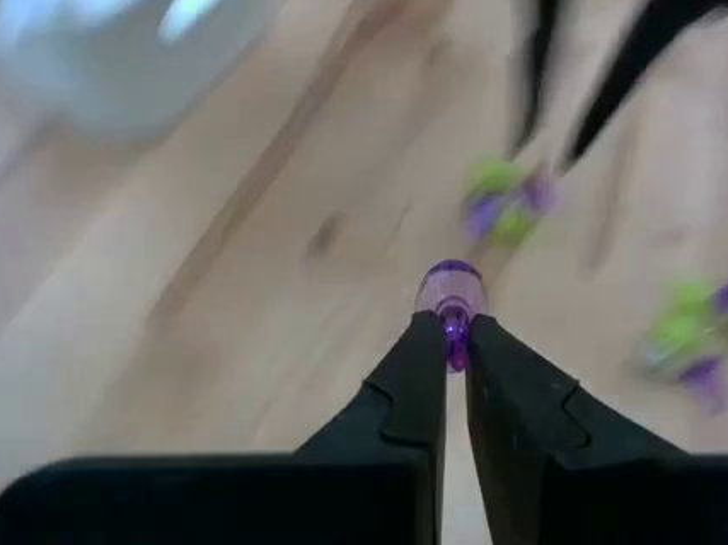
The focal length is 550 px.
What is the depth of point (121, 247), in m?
0.236
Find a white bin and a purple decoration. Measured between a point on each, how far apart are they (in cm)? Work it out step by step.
White bin: pixel (111, 16), depth ≈ 19.4 cm
Purple decoration: pixel (701, 377), depth ≈ 24.8 cm
Difference in the image plane ≈ 27.7 cm
Depth difference = 24.8 - 19.4 = 5.4 cm
Straight-line distance = √(difference in the image plane² + depth difference²) = √(27.7² + 5.4²) = 28.2 cm
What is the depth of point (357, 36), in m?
0.318
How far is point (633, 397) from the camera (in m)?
0.239
